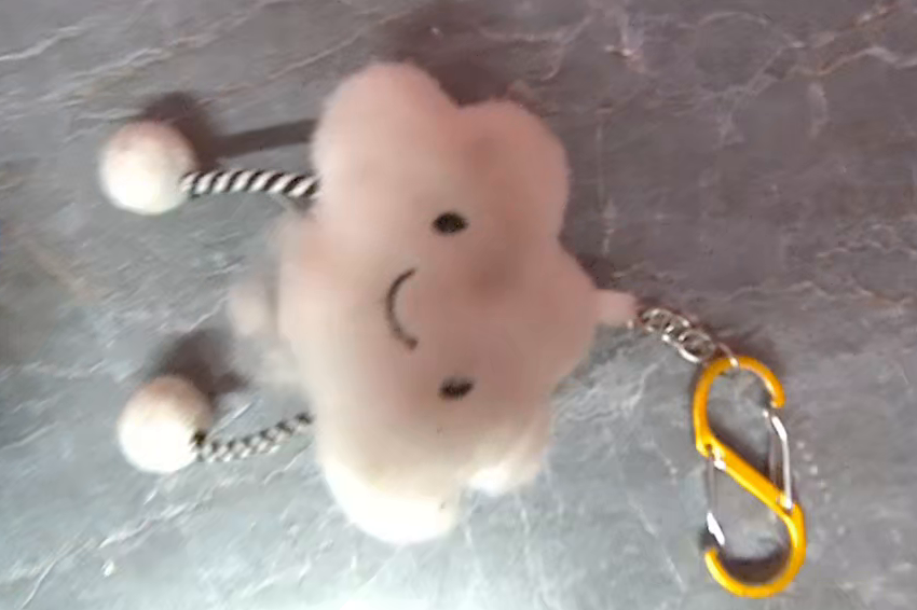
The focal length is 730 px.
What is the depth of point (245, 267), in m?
0.190
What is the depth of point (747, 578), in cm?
17.9
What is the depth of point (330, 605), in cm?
19.1
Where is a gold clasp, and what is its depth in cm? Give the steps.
Location: (715, 452)
Edges: (739, 356), (759, 597)
Size in the image = sqrt((759 - 739)^2 + (597 - 356)^2) = 242 px
Physical size ≈ 5.6 cm
Depth = focal length * physical size / size in the image = 730 * 5.6 / 242 = 16.9 cm
